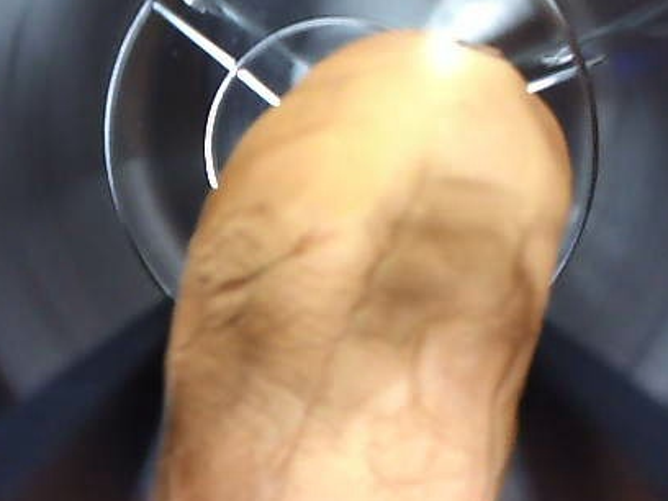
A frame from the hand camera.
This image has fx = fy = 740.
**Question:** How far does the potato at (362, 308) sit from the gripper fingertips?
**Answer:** 45 millimeters

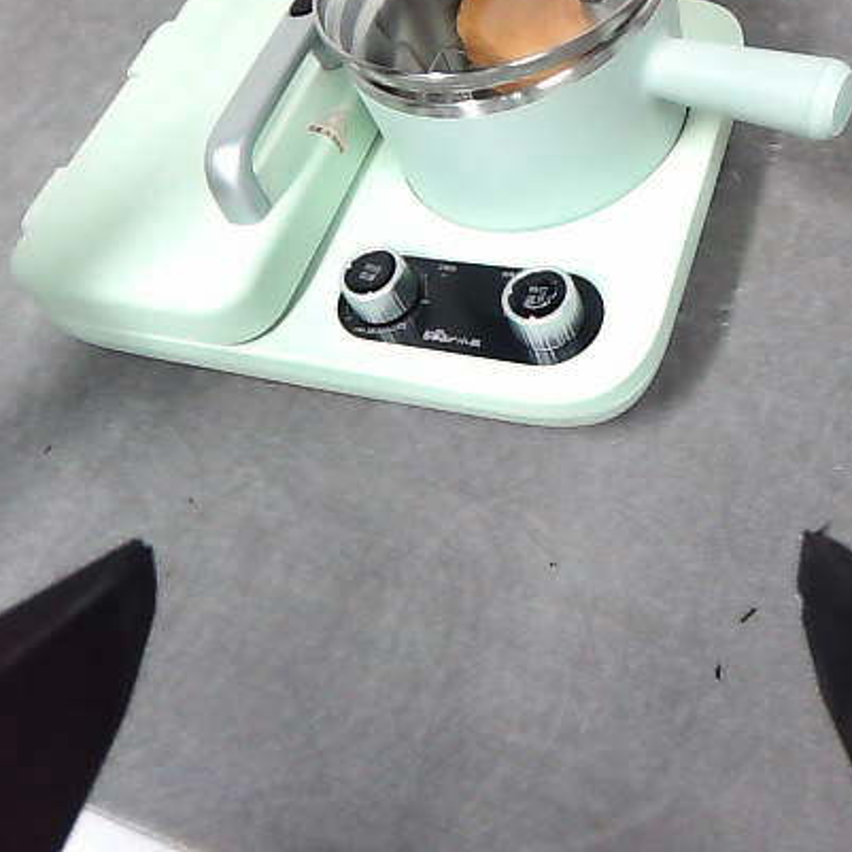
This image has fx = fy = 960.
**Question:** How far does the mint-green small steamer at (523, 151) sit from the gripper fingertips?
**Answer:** 318 millimeters

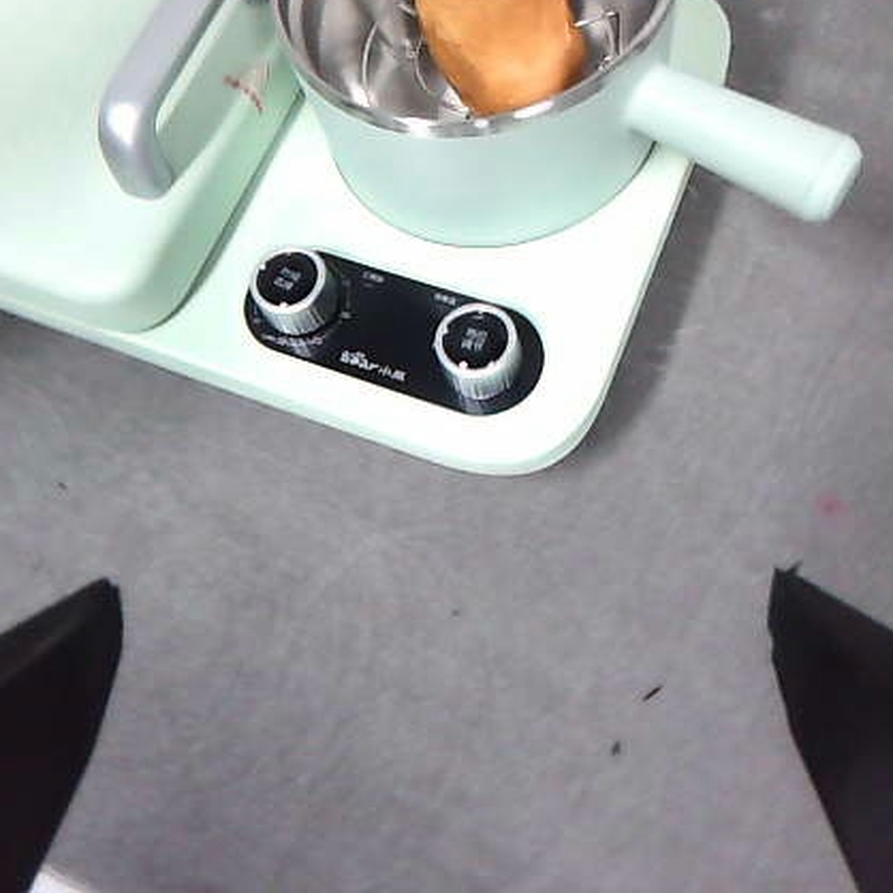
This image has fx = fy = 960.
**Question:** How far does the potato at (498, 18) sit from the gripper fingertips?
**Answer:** 291 millimeters

